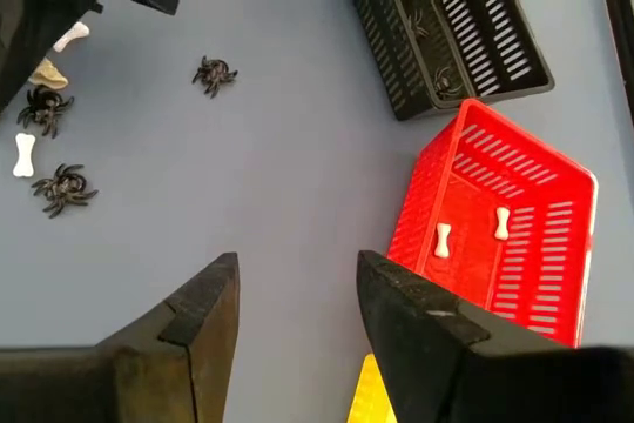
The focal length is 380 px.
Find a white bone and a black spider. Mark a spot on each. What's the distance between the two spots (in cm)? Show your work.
White bone: pixel (25, 140), depth ≈ 21.5 cm
Black spider: pixel (46, 107), depth ≈ 22.3 cm
Offset across the image ≈ 2.2 cm
Depth offset = 22.3 - 21.5 = 0.8 cm
Straight-line distance = √(offset across the image² + depth offset²) = √(2.2² + 0.8²) = 2.3 cm
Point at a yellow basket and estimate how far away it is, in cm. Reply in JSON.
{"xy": [368, 404], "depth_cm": 20.9}
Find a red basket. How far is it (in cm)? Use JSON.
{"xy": [487, 168], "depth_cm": 28.0}
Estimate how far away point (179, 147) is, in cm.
24.2
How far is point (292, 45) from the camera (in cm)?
28.5
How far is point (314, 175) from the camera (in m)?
0.26
